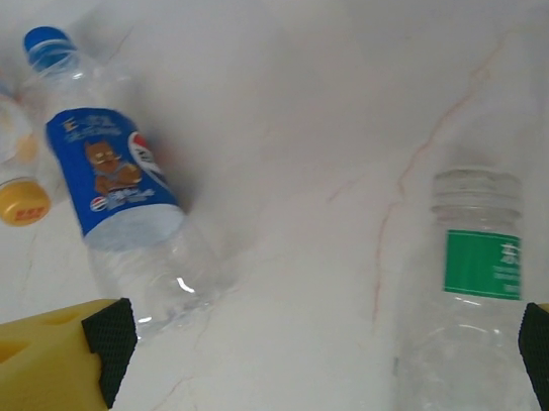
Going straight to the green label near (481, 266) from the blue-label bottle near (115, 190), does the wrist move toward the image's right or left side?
Right
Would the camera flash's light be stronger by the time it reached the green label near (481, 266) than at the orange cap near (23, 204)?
Yes
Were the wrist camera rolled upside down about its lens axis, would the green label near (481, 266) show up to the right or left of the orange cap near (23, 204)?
Left
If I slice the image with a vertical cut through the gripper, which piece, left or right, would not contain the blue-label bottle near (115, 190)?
Right
